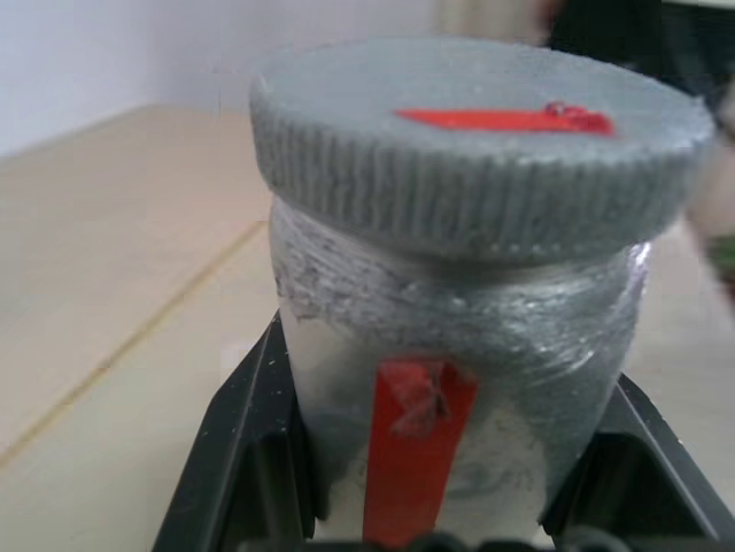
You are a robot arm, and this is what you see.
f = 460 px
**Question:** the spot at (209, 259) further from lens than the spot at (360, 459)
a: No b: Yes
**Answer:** b: Yes

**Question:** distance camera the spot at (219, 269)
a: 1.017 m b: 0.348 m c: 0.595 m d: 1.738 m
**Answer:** b: 0.348 m

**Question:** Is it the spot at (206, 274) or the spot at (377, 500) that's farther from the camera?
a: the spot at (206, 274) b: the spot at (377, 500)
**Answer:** a: the spot at (206, 274)

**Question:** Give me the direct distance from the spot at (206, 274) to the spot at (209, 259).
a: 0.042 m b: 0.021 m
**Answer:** b: 0.021 m

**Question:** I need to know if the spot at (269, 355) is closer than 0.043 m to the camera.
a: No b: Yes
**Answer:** a: No

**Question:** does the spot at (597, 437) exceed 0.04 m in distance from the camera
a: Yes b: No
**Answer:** a: Yes

